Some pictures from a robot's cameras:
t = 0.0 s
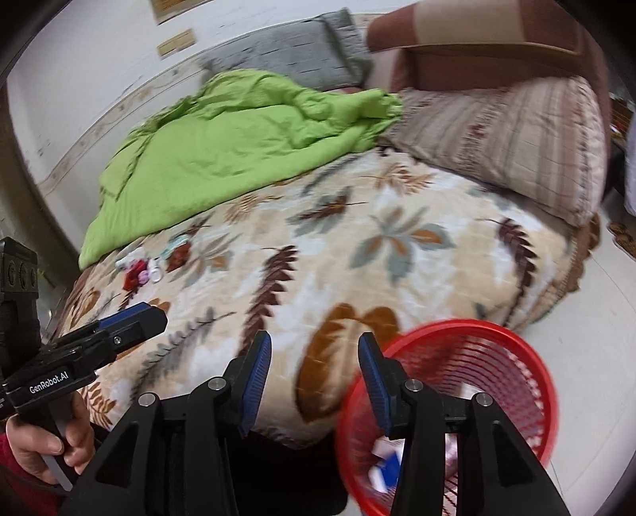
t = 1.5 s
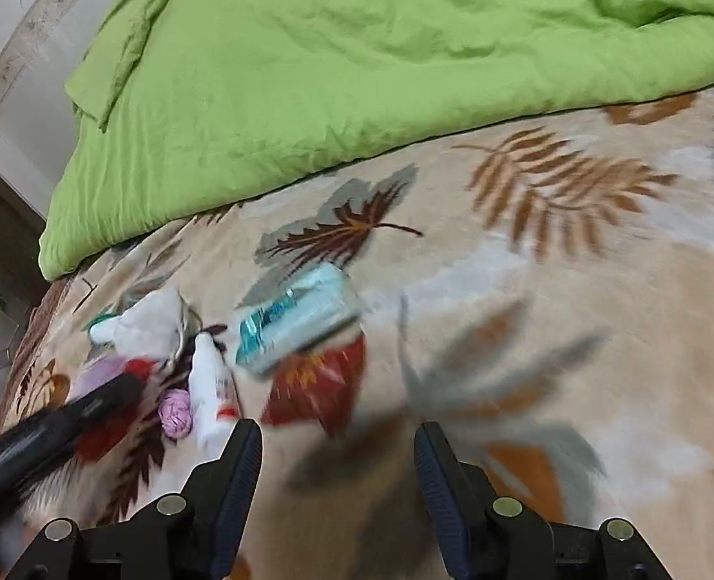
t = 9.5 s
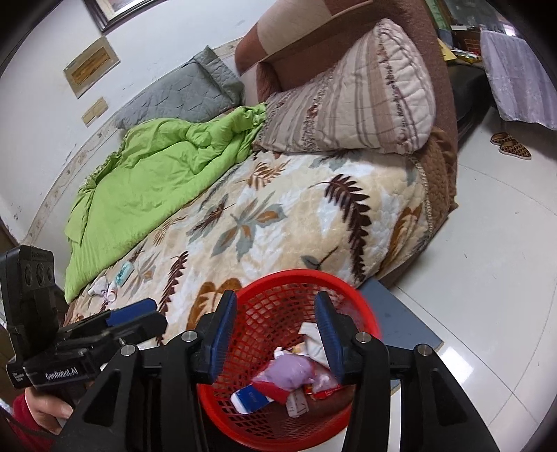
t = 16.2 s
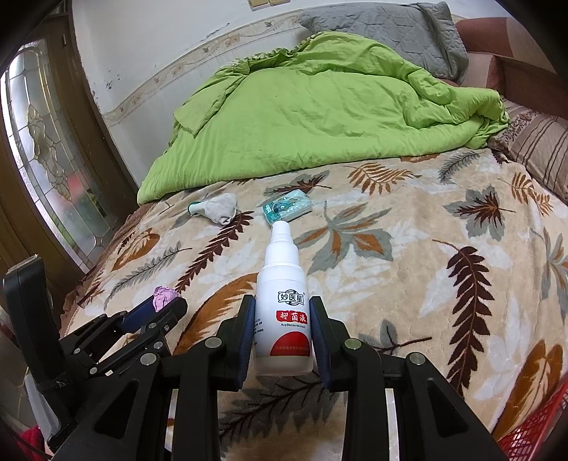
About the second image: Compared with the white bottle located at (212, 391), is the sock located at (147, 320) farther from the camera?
Yes
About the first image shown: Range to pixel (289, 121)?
~664 millimeters
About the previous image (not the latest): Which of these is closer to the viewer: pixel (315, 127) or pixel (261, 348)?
Pixel (261, 348)
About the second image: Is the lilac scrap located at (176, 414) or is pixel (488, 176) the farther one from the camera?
Pixel (488, 176)
